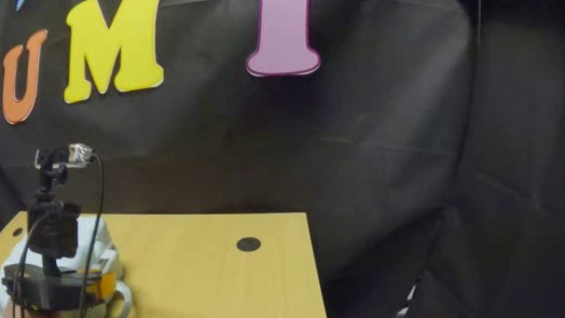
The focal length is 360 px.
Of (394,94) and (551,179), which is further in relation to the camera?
(394,94)

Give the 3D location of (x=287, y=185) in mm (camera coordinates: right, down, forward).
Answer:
(13, 76, 906)

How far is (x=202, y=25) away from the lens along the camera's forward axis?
2.550ft

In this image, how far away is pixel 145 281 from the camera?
25.50 inches

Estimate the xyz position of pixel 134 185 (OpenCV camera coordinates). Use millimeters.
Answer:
(-399, 64, 894)

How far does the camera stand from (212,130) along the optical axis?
0.858m

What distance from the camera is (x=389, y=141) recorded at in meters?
0.876

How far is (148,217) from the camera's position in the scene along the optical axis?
0.916 meters

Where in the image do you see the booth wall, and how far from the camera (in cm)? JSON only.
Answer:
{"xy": [510, 160], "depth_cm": 67.4}

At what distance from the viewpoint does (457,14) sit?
2.520ft

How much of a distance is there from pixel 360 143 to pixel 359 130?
3.8cm

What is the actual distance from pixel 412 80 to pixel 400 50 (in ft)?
0.302

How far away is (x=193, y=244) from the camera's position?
0.791m

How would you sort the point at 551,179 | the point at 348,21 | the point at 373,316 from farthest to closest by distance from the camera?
the point at 373,316 → the point at 348,21 → the point at 551,179

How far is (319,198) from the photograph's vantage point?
0.921 meters

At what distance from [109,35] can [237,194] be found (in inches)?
23.25

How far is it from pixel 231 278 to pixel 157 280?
0.156m

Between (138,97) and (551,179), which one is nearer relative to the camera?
(551,179)
